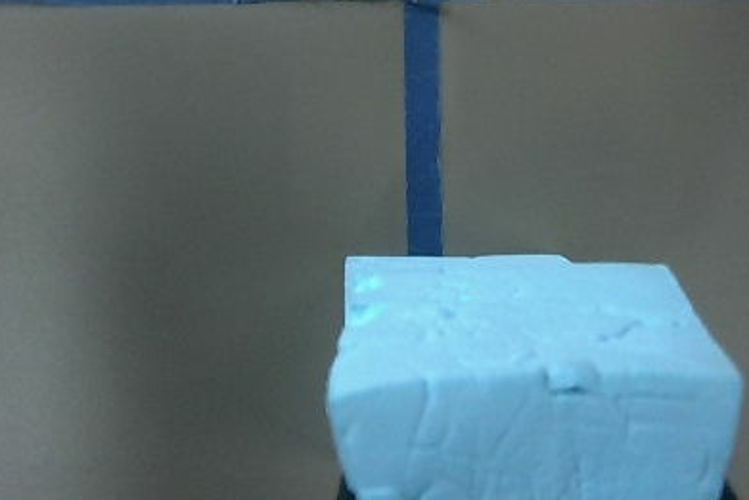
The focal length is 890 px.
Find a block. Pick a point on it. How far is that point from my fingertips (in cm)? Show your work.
Where the fingertips would meet: at (524, 485), depth ≈ 16.0 cm
Block: at (533, 410), depth ≈ 12.6 cm
Forward = object depth - fingertip depth = 12.6 - 16.0 = -3.4 cm
Right of the fingertips ≈ -0.1 cm
Down from the fingertips ≈ -2.3 cm
Distance = √(forward² + right² + down²) = √((-3.4)² + (-0.1)² + (-2.3)²) = 4.1 cm
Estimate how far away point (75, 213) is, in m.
0.24
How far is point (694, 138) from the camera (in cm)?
25.4
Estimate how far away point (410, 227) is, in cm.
24.9
